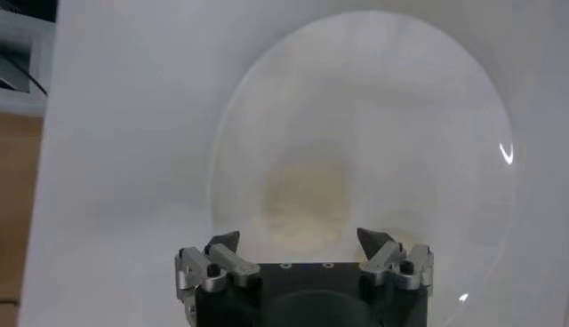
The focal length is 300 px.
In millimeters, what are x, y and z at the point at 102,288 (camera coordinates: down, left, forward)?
(104, 158, 250)

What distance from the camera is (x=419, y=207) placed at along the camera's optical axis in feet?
0.996

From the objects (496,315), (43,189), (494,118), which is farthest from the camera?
(496,315)

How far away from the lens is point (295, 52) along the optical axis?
250mm

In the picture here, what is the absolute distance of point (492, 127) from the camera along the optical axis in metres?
0.295

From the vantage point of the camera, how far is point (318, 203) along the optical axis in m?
0.277

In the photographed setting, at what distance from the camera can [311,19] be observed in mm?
277

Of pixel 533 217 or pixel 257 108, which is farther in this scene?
pixel 533 217

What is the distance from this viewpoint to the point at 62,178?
24.1 centimetres

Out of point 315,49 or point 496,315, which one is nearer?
point 315,49

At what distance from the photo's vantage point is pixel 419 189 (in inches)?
11.89

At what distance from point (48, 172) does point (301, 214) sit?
0.705 feet

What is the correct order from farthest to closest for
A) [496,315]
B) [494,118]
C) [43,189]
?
[496,315], [494,118], [43,189]

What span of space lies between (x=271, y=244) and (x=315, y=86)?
148mm

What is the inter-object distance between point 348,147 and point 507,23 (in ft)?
0.751

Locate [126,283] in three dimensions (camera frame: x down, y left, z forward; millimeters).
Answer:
(101, 140, 254)

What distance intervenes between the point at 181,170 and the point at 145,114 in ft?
0.186

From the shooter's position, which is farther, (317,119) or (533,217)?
(533,217)

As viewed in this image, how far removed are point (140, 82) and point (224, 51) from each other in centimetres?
7.7

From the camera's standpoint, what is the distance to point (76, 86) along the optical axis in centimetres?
24.1

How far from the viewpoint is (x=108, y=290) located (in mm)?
251

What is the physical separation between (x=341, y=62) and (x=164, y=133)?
0.170 m

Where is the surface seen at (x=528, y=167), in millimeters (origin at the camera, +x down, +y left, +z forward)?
(1, -276, 335)
